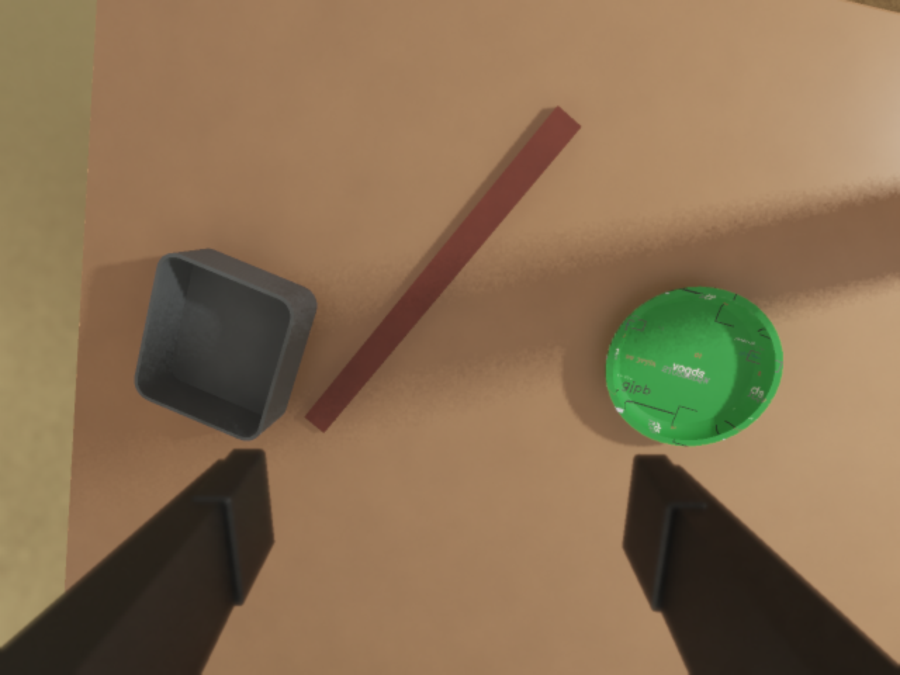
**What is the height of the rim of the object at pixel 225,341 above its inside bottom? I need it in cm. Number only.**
4

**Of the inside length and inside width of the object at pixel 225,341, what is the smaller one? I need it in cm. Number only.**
10

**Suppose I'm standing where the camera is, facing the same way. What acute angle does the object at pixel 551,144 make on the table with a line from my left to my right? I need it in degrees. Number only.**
50

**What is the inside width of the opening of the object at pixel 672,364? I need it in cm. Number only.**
10

